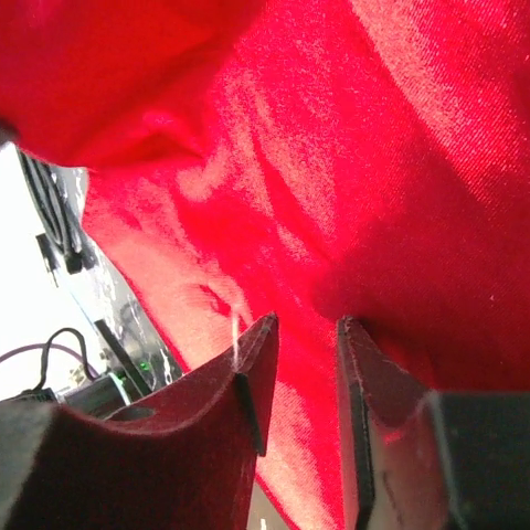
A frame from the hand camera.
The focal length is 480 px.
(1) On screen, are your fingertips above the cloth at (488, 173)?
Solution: no
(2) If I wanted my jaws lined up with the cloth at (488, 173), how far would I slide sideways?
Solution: 0.040 m right
